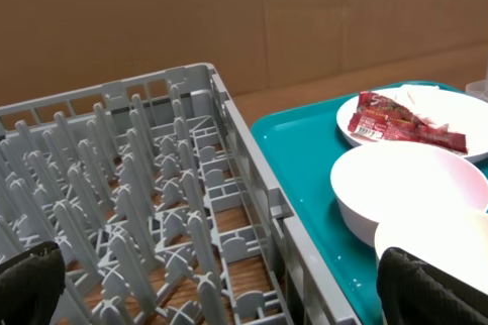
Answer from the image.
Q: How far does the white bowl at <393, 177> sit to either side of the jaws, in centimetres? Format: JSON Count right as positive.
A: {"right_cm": 16.5}
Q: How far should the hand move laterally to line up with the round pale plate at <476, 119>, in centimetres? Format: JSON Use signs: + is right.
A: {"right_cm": 31.5}
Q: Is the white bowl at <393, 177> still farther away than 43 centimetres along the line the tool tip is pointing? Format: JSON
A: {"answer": false}
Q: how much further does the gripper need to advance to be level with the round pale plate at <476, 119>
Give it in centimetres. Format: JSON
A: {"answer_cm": 30.6}
